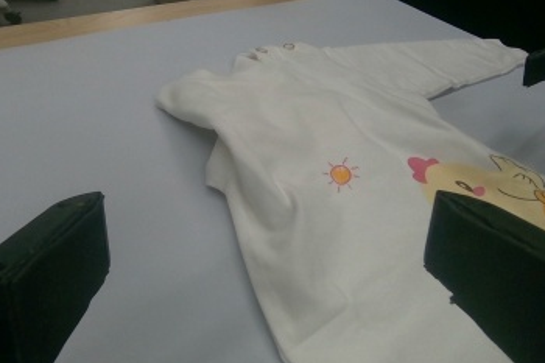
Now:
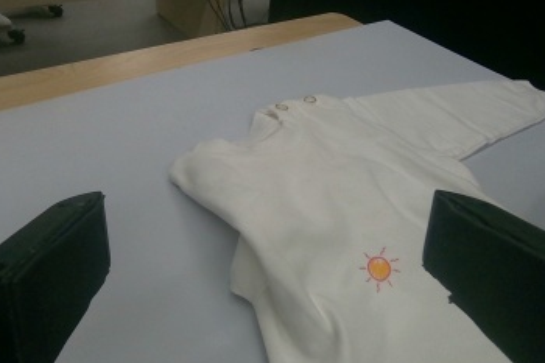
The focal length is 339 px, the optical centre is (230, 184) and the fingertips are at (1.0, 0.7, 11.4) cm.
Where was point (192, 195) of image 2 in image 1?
[175, 114]
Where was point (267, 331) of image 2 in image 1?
[235, 211]
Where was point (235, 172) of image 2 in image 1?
[213, 90]
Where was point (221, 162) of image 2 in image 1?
[202, 84]
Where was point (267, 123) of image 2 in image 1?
[247, 63]
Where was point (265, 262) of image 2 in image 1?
[236, 154]
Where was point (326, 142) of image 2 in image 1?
[301, 78]
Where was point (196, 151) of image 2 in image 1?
[181, 80]
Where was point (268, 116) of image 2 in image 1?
[249, 58]
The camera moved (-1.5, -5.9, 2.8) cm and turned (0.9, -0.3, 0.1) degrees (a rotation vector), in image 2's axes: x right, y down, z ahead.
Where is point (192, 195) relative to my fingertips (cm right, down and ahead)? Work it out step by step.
Same point in image 1: (175, 114)
Lens distortion: small
Without the rotation = (175, 114) rotated by (-0.9, 0.3, -0.1) degrees = (177, 120)
Parallax in y = 120 - 195 = -75 px
Pixels from centre = 120 - 184 = -64 px
Depth = (focal length × move down - pixels from centre × move ahead) / parallax = (339 × (-5.9) - (-64) × 2.8) / (-75) = (-2000.1 - (-179.2)) / (-75) = -1820.9 / (-75) = 24.3 cm
Right of the camera = (x - centre x) × depth / focal length = (192 - 230) × 24.3 / 339 = -2.7 cm
Down from the camera = (y - centre y) × depth / focal length = (195 - 184) × 24.3 / 339 = 0.8 cm
Offset = (right, down, depth) - fingertips = (-2.7, 0.8, 24.3) - (1.0, 0.7, 11.4) = (-3.7, 0.1, 12.9) cm
Between the fingers? no
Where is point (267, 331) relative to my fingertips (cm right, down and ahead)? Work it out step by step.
Same point in image 1: (235, 211)
Lens distortion: small
Without the rotation = (235, 211) rotated by (-0.9, 0.3, -0.1) degrees = (237, 216)
Parallax in y = 216 - 331 = -115 px
Pixels from centre = 216 - 184 = 32 px
Depth = (focal length × move down - pixels from centre × move ahead) / parallax = (339 × (-5.9) - 32 × 2.8) / (-115) = (-2000.1 - 89.6) / (-115) = -2089.7 / (-115) = 18.2 cm
Right of the camera = (x - centre x) × depth / focal length = (267 - 230) × 18.2 / 339 = 2.0 cm
Down from the camera = (y - centre y) × depth / focal length = (331 - 184) × 18.2 / 339 = 7.9 cm
Offset = (right, down, depth) - fingertips = (2.0, 7.9, 18.2) - (1.0, 0.7, 11.4) = (1.0, 7.2, 6.8) cm
Between the fingers? no
